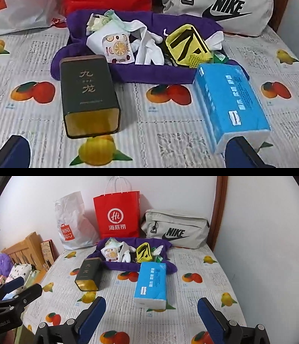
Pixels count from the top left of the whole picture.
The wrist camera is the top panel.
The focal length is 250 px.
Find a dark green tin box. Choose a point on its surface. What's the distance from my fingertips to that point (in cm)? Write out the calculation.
Where the fingertips would meet: pixel (127, 134), depth ~ 13.1 cm
Dark green tin box: pixel (88, 100), depth ~ 34.3 cm
Ahead = object depth - fingertip depth = 34.3 - 13.1 = 21.2 cm
Right of the fingertips ~ -5.4 cm
Down from the fingertips ~ 0.8 cm
Total distance = sqrt(ahead**2 + right**2 + down**2) = sqrt(21.2**2 + (-5.4)**2 + 0.8**2) = 21.9 cm
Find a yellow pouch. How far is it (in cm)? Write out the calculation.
Location: (187, 47)
Edge pixels: (171, 60), (203, 39)
Size in the image = sqrt((203 - 171)**2 + (60 - 39)**2) = 38 px
Actual size ~ 7.8 cm
Depth = focal length * actual size / size in the image = 250 * 7.8 / 38 = 51.3 cm
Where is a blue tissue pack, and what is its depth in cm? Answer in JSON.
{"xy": [229, 103], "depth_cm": 36.0}
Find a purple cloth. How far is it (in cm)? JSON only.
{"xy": [144, 73], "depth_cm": 45.3}
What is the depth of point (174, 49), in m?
0.520
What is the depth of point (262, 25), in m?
0.635
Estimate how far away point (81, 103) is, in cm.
33.6
